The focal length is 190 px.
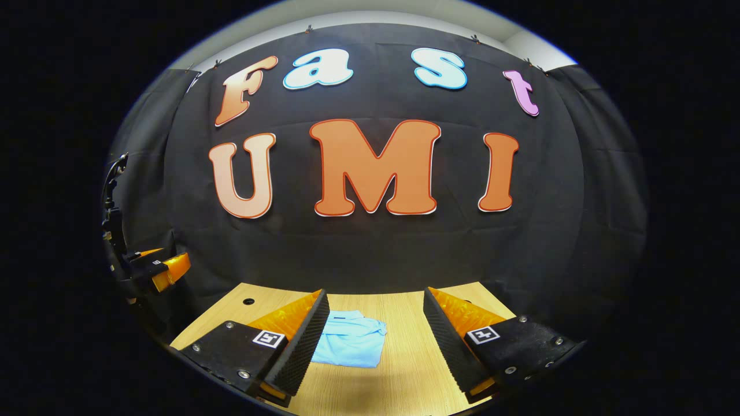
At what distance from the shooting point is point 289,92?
41.6 centimetres

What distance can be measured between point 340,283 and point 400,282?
229mm

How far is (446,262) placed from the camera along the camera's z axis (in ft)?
2.056

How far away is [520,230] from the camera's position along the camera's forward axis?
0.590 m

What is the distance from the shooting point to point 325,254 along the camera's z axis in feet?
1.964

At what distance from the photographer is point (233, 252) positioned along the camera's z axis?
1.958 feet

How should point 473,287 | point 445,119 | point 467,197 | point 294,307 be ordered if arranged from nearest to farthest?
1. point 294,307
2. point 445,119
3. point 467,197
4. point 473,287

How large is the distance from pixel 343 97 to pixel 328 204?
36.6 cm

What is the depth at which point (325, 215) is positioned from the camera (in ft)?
1.787

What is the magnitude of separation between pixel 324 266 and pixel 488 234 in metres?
0.620

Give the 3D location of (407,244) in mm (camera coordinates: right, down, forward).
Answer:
(118, 117, 593)

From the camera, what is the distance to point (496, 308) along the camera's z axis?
0.461 m

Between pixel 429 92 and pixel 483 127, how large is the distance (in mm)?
217

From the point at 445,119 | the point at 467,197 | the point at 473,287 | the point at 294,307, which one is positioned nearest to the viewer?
the point at 294,307

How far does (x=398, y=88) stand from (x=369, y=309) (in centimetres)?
82.9

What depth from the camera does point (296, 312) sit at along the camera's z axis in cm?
10.2

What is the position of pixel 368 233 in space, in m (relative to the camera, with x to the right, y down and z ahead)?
(-0.008, 0.072, 0.574)

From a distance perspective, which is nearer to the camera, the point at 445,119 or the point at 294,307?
the point at 294,307

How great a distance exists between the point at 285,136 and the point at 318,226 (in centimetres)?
33.2

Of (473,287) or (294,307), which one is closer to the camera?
(294,307)

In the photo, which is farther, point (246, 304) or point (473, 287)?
point (473, 287)

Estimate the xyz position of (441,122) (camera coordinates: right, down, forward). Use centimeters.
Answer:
(20.9, -30.4, 46.4)

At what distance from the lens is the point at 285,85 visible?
15.99 inches
